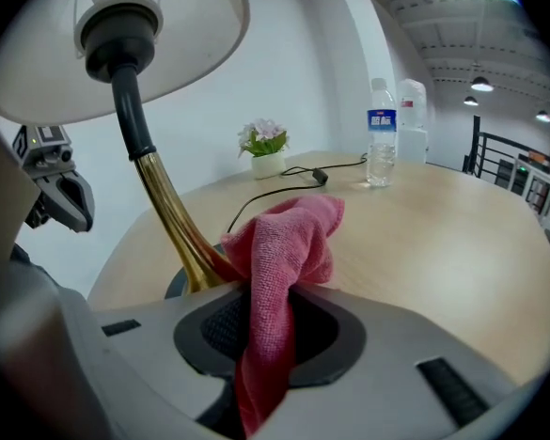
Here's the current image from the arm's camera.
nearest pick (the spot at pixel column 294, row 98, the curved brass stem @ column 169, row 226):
The curved brass stem @ column 169, row 226
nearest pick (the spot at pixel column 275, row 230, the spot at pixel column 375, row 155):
The spot at pixel column 275, row 230
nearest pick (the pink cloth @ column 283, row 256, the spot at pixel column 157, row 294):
The pink cloth @ column 283, row 256
